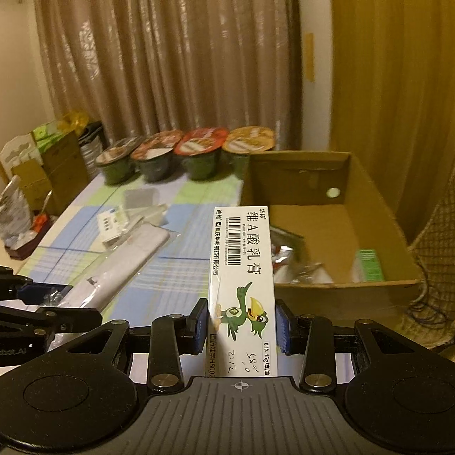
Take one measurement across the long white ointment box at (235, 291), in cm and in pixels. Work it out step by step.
Actual size ≈ 3.1 cm
Endpoints: (208, 292), (274, 291)
Size in pixels = √((274 − 208)² + (292 − 291)²) = 66 px
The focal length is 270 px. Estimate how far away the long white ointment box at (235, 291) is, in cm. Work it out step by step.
Depth = focal length × actual size ÷ size in pixels = 270 × 3.1 ÷ 66 = 12.7 cm
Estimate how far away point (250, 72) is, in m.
1.285
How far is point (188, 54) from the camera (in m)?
1.212
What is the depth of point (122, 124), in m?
1.561
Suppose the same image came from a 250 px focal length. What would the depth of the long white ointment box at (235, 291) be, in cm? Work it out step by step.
Depth = focal length × actual size ÷ size in pixels = 250 × 3.1 ÷ 66 = 11.7 cm
